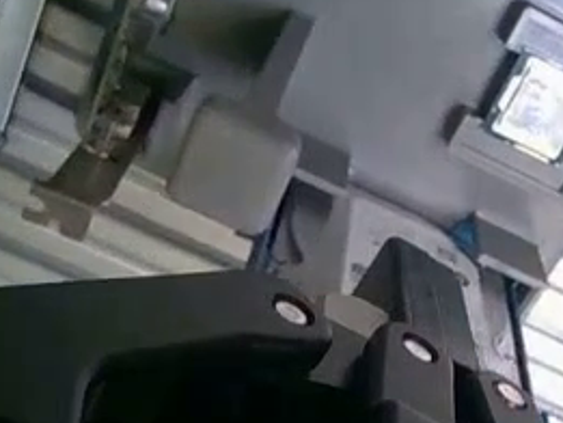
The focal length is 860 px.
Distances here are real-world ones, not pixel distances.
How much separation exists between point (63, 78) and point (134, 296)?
0.291 metres

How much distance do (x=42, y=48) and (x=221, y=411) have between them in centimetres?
29.3

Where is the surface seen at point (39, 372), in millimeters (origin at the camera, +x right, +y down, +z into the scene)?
(-22, 15, 81)

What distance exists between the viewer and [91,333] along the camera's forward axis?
0.090 meters

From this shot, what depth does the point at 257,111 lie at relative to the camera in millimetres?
236

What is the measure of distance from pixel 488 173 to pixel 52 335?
0.971 ft

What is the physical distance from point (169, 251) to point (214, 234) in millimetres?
24

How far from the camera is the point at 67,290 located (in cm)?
9.5

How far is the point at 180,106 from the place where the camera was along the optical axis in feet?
1.151

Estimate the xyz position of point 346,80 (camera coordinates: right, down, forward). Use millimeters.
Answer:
(27, -52, 351)

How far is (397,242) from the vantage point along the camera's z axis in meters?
0.159

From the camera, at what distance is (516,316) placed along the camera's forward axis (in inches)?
13.04

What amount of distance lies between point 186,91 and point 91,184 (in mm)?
92

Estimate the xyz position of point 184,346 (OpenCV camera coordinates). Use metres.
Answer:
(-0.011, 0.015, 0.095)

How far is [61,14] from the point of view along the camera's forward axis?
0.363 metres

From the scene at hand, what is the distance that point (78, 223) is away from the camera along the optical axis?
0.856 feet

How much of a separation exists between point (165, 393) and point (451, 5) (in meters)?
0.270

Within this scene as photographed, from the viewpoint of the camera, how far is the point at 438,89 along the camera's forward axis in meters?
0.348
